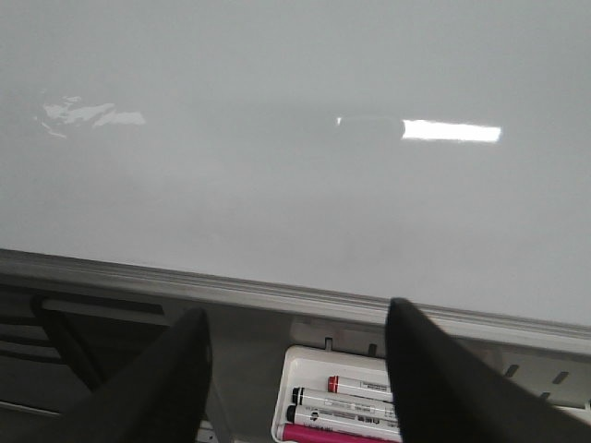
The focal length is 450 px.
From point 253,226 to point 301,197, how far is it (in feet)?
0.127

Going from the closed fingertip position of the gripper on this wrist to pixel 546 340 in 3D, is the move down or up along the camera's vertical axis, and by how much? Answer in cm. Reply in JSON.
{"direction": "down", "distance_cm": 4.7}

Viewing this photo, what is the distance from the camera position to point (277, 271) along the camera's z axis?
1.001 feet

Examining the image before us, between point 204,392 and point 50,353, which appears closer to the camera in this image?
point 204,392

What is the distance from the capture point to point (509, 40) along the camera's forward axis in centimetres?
25.1

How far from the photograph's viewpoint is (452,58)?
10.15 inches

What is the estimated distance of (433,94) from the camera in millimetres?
264

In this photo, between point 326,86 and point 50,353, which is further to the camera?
point 50,353

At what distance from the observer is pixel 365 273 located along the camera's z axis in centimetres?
29.5

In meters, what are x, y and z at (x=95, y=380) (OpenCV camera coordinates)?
(-0.250, 0.207, 0.559)

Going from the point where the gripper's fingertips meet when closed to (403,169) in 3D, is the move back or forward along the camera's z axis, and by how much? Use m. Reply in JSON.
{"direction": "forward", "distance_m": 0.160}

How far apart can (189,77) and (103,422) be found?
0.254 meters

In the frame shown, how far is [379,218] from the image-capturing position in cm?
28.6

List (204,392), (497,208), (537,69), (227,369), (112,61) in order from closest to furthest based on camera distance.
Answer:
(204,392) → (537,69) → (497,208) → (112,61) → (227,369)

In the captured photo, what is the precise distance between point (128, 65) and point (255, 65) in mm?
84

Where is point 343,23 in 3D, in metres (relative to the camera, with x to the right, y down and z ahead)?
(0.025, -0.110, 0.265)

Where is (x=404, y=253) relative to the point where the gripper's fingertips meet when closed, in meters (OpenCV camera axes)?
(0.066, -0.005, 0.171)

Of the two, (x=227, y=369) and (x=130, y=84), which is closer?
(x=130, y=84)

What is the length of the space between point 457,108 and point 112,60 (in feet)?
0.715

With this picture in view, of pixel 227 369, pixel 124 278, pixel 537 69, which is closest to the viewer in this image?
pixel 537 69

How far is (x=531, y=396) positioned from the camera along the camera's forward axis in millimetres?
73

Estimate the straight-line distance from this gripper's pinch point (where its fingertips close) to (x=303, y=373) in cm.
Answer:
32.2

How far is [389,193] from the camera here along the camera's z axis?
11.08 inches

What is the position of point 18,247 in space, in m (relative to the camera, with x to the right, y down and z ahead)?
(-0.206, 0.027, 0.335)

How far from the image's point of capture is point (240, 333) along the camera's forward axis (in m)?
0.422

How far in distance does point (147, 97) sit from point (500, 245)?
9.49 inches
